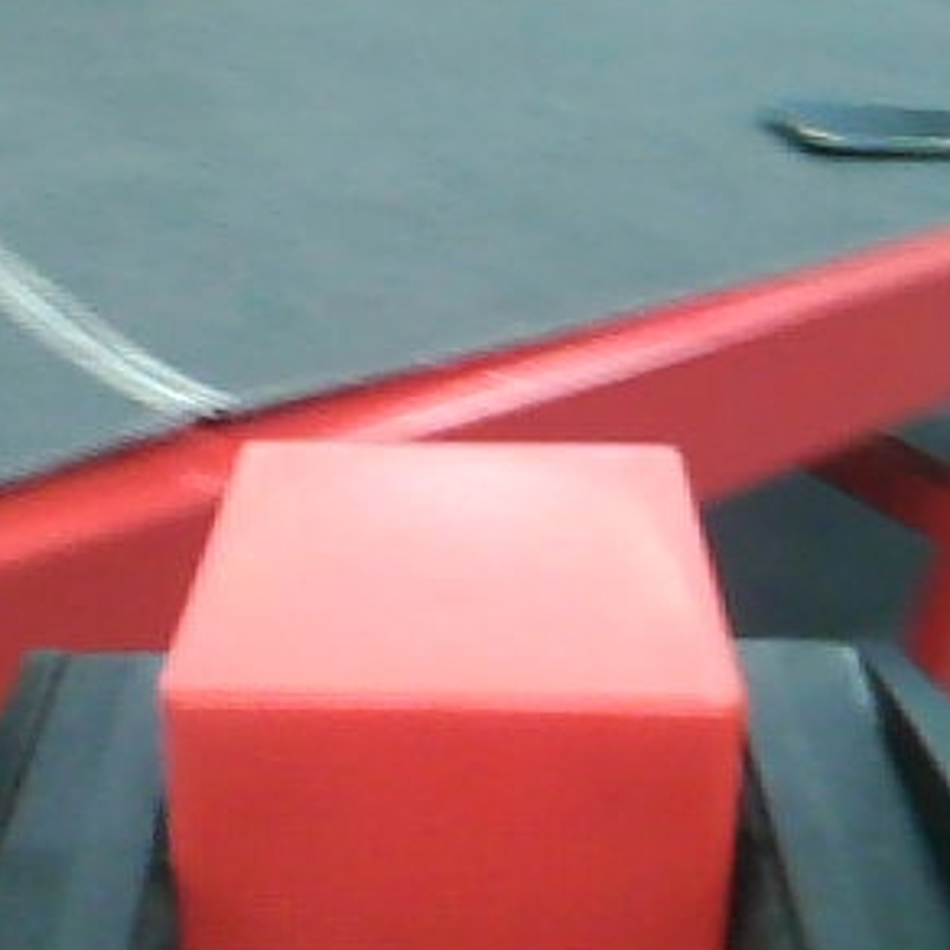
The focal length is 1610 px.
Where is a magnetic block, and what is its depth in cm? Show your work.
Location: (453, 697)
Opposite edges: (170, 790), (736, 790)
Span in pixels = 736 − 170 = 566 px
Real span ≈ 3.4 cm
Distance from the camera = focal length × real span / span in pixels = 1610 × 3.4 / 566 = 9.7 cm
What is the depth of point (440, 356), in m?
0.705
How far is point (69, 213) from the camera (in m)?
0.807
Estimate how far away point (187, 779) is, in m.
0.096
